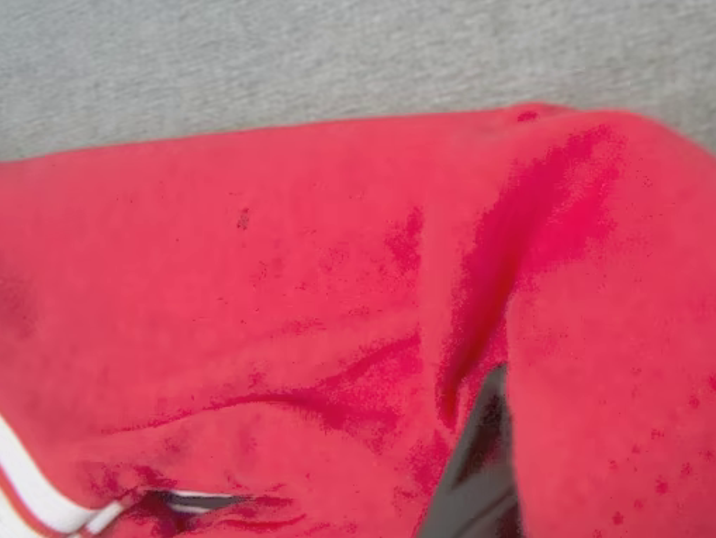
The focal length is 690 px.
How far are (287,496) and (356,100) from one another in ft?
0.339

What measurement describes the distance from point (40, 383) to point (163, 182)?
0.070 meters

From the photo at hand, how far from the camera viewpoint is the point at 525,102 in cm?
15.9

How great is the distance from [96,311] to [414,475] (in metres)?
0.115

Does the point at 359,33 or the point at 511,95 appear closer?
the point at 511,95

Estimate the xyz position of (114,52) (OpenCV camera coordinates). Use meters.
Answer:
(-0.075, -0.068, 0.251)

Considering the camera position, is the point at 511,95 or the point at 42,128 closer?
the point at 511,95

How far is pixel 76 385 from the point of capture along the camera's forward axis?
221 mm

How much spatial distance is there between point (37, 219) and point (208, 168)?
67 millimetres

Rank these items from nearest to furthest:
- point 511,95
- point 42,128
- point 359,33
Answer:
point 511,95 → point 359,33 → point 42,128

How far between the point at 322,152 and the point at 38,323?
0.108m

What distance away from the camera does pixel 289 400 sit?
182mm

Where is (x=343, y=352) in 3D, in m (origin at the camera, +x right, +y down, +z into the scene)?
(-0.003, 0.020, 0.171)

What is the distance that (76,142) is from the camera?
0.834ft

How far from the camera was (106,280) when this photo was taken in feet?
0.734

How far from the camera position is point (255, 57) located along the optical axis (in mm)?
213

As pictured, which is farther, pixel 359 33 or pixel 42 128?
pixel 42 128

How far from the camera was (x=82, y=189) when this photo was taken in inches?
9.24

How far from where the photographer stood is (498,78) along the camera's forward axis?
0.166 m

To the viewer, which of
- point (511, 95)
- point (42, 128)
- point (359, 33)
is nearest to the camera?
point (511, 95)

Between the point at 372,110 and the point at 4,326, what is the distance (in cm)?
13.4

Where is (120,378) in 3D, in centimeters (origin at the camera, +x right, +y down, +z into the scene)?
(-6.6, 3.2, 21.4)

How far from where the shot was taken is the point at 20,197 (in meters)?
0.247
